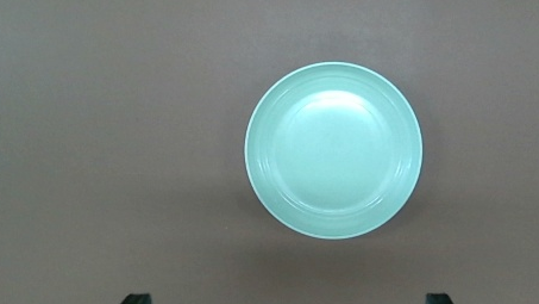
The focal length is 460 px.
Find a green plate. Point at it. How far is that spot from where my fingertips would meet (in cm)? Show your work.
Where the fingertips would meet: at (290, 303), depth ~ 16.4 cm
Green plate: at (332, 147), depth ~ 53.4 cm
Forward = object depth - fingertip depth = 53.4 - 16.4 = 37.0 cm
Right of the fingertips ~ 2.6 cm
Down from the fingertips ~ -4.1 cm
Total distance = sqrt(forward**2 + right**2 + down**2) = sqrt(37.0**2 + 2.6**2 + (-4.1)**2) = 37.3 cm
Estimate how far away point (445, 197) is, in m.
0.539
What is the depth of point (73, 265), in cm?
55.7
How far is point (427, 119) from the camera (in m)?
0.535
